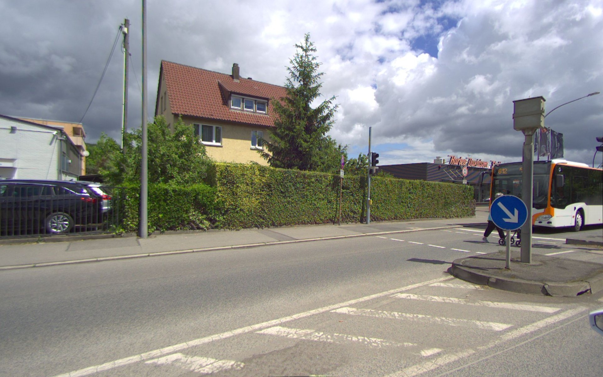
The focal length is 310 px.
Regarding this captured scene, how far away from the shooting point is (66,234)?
8055 millimetres

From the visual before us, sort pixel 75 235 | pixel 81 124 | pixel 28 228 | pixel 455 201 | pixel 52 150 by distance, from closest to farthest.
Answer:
pixel 75 235
pixel 28 228
pixel 455 201
pixel 52 150
pixel 81 124

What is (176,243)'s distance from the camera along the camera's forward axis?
8155mm

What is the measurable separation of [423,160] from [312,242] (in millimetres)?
24964

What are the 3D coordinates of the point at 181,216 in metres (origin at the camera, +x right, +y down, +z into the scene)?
(-3.82, 0.78, 9.70)

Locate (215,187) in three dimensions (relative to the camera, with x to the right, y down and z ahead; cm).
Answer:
(-291, -12, 1016)

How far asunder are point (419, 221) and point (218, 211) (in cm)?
933

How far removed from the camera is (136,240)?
27.0 ft

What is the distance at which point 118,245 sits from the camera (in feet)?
24.9

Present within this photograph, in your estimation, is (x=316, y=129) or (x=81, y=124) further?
(x=81, y=124)

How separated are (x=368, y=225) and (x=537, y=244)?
18.8 ft

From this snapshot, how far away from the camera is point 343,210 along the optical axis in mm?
13542

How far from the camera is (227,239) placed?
8.81 meters

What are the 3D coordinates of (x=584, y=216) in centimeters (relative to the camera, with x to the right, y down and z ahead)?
(1300, 115, 1429)

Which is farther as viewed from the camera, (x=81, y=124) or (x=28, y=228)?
(x=81, y=124)

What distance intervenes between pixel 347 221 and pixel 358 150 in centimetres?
1450

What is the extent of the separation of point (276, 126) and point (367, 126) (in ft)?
15.2

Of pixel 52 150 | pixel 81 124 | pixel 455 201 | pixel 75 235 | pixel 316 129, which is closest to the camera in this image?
pixel 75 235

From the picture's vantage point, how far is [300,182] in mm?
12187

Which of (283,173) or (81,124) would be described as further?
(81,124)

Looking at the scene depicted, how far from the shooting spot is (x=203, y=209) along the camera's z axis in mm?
10109

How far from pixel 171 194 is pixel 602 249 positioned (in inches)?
478

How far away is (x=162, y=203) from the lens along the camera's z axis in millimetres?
9287
